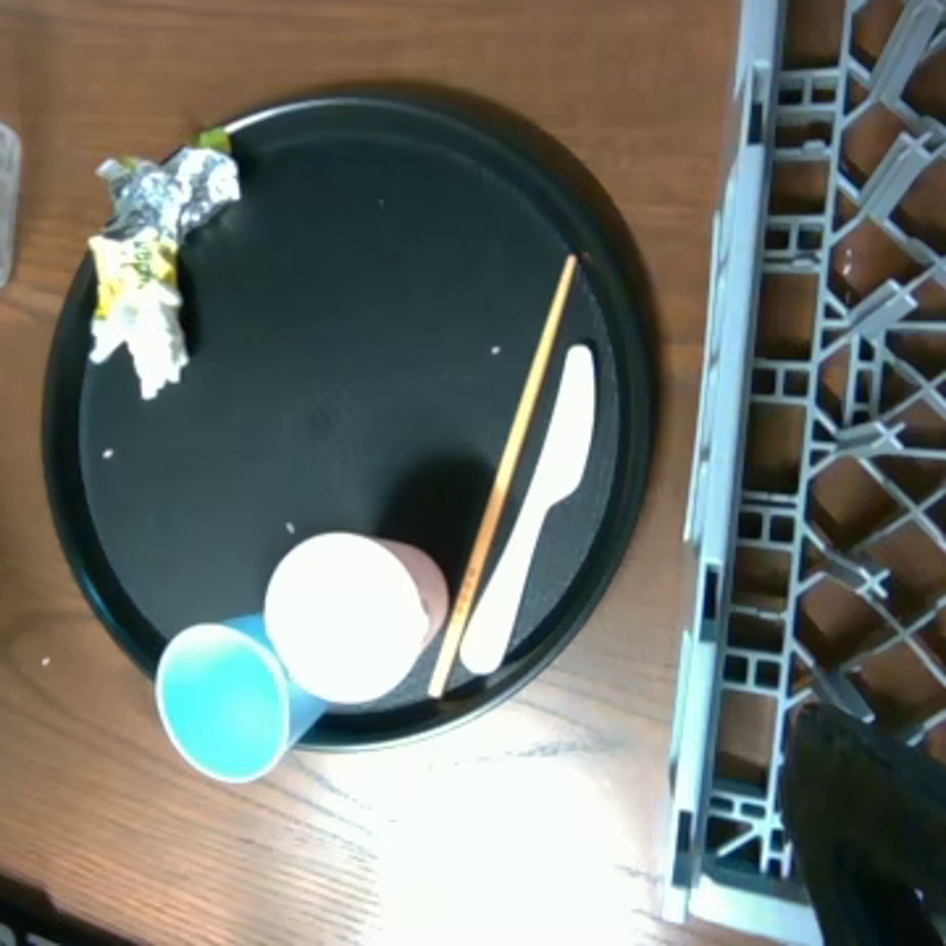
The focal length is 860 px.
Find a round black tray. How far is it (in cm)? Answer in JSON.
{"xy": [366, 277], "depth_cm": 47.7}
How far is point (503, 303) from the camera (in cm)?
44.8
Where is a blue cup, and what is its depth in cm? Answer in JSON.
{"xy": [237, 713], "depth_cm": 42.5}
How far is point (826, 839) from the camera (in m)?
0.08
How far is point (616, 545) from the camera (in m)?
0.42
